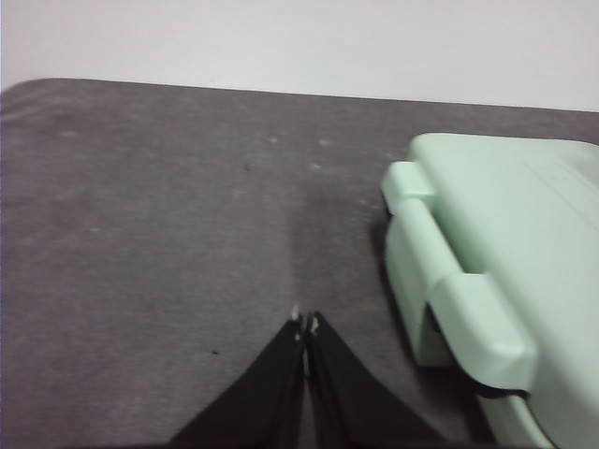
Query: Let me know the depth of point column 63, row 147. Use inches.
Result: 18.0 inches.
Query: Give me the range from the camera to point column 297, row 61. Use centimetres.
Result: 66.0 centimetres.
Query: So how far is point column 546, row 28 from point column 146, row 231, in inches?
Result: 26.1 inches.
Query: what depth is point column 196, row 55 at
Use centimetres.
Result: 64.5 centimetres.
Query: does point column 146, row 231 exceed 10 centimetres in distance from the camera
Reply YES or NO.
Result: YES.
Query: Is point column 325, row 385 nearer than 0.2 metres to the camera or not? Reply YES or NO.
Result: YES.
